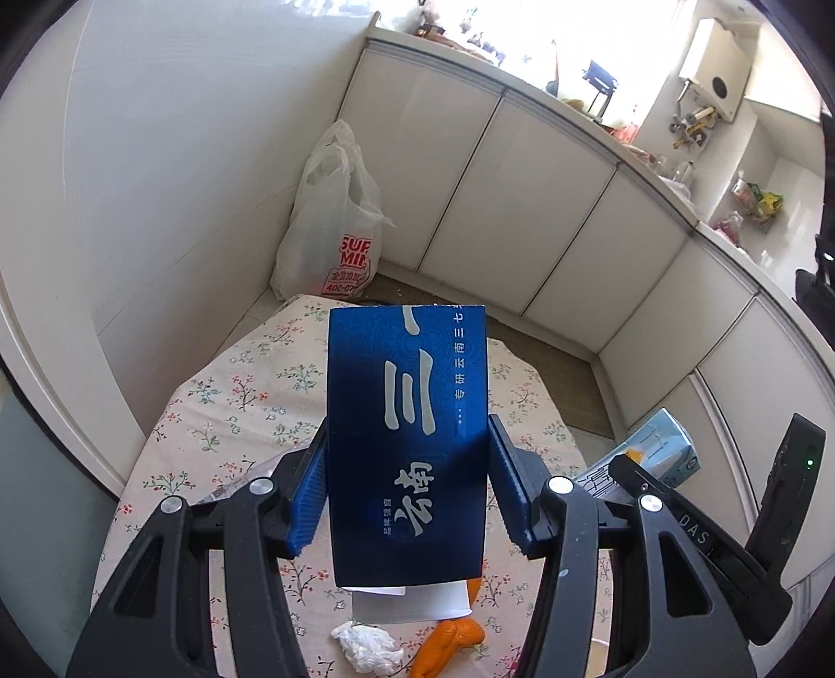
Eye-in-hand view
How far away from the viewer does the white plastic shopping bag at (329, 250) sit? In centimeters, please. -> 76.7 centimeters
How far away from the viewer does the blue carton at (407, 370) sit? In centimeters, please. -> 10.6 centimeters
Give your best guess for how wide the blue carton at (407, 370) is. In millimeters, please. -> 53 millimeters
